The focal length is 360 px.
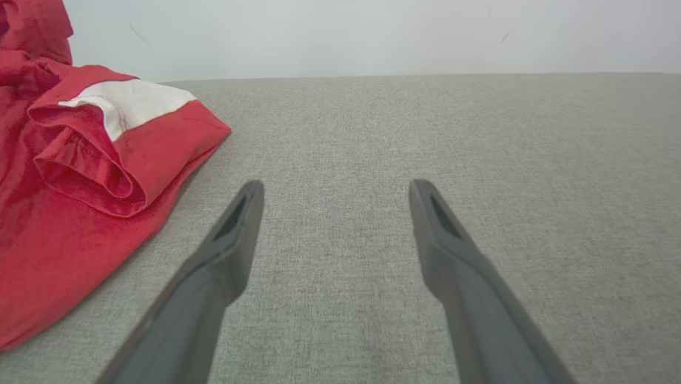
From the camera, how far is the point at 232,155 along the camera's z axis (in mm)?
293

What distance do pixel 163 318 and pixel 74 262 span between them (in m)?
0.17

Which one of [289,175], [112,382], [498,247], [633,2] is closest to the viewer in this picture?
[112,382]

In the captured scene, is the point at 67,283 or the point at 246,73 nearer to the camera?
the point at 67,283

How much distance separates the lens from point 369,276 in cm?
20.1

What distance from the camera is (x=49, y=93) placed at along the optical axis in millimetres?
200

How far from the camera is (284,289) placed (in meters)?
0.20

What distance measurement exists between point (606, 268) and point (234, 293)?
214mm

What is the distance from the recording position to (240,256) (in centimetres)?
8.4

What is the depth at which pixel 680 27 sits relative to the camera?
0.57 m

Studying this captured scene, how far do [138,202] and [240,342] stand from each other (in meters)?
0.11

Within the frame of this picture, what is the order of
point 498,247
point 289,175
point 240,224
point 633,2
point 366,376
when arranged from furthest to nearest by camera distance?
point 633,2
point 289,175
point 498,247
point 366,376
point 240,224

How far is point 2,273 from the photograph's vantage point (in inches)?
6.46

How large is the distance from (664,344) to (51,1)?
39.5 centimetres

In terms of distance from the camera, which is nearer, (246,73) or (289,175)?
(289,175)

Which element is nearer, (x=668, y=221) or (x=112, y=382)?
(x=112, y=382)

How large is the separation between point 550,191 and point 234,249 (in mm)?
241

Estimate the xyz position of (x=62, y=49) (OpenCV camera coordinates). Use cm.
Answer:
(-19.4, -9.9, 23.7)

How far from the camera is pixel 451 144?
296 millimetres

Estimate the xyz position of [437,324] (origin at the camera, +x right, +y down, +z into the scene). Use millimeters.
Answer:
(49, 66, 182)

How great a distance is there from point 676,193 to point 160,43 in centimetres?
69.7

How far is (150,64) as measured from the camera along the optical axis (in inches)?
24.44

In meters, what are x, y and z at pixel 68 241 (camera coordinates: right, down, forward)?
(-0.150, 0.027, 0.192)
